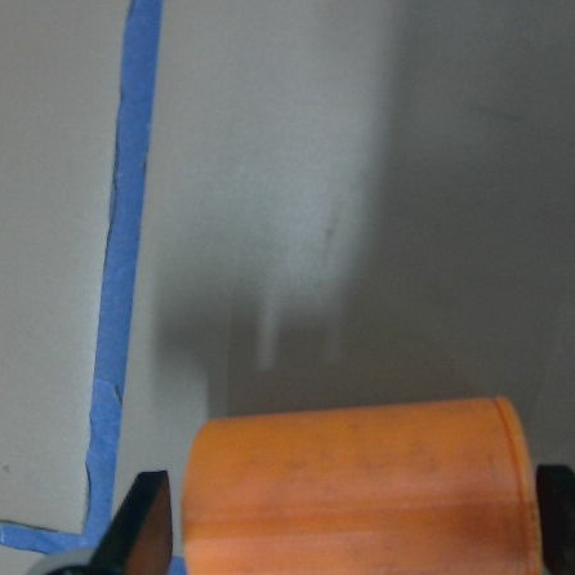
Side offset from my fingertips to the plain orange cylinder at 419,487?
Right: 15 millimetres
